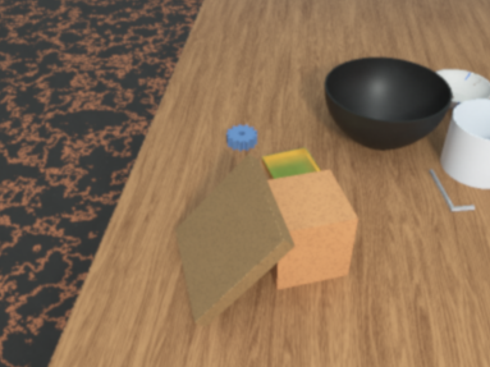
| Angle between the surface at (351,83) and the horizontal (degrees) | 66 |
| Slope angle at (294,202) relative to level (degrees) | 0 |
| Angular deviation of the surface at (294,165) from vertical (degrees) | 90 |
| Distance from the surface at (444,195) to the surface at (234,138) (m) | 0.304 |
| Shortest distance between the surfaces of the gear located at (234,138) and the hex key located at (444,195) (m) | 0.251 |
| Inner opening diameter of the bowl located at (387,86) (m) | 0.174 |
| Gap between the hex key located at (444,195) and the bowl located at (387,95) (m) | 0.043 |
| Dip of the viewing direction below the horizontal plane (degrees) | 41 |
